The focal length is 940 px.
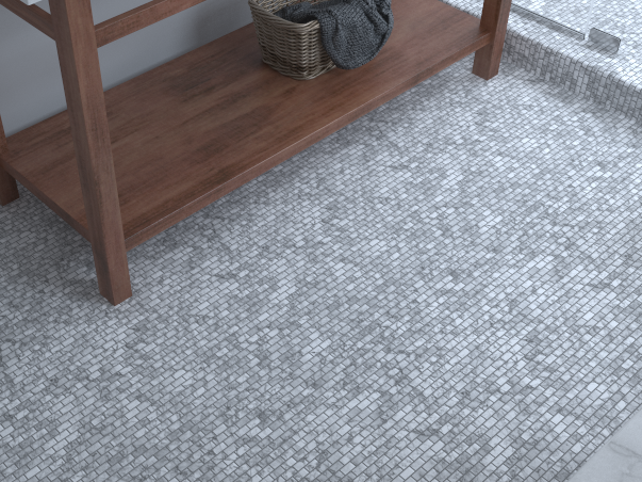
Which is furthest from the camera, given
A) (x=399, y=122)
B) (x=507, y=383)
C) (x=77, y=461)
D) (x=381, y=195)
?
(x=399, y=122)

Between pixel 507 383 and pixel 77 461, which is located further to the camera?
pixel 507 383

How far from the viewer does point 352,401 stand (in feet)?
6.64

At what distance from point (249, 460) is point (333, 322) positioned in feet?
1.39

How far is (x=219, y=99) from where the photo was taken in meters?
2.57

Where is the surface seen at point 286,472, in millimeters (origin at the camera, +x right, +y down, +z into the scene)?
(-68, 464, 1883)

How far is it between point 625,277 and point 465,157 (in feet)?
1.88

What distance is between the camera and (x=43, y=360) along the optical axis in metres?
2.07

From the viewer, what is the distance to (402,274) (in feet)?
7.61

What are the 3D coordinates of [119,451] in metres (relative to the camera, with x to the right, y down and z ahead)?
(-0.41, 0.43, 1.90)

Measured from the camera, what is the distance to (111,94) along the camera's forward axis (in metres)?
2.58

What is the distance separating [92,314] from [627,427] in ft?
4.67

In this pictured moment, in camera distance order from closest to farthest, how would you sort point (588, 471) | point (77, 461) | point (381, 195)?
point (588, 471)
point (77, 461)
point (381, 195)

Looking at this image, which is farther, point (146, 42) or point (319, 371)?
point (146, 42)

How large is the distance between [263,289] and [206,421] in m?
0.41

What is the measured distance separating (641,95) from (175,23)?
1348 millimetres

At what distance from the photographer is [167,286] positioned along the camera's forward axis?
2.26 meters

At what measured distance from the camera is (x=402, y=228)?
2.45m

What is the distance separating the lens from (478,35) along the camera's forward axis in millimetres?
2853

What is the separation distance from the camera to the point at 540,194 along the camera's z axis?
8.42ft

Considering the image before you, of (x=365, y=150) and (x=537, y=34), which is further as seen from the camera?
(x=537, y=34)

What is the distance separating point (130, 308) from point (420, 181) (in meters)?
0.88

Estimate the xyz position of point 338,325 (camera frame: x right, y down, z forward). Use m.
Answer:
(0.04, 0.20, 2.19)
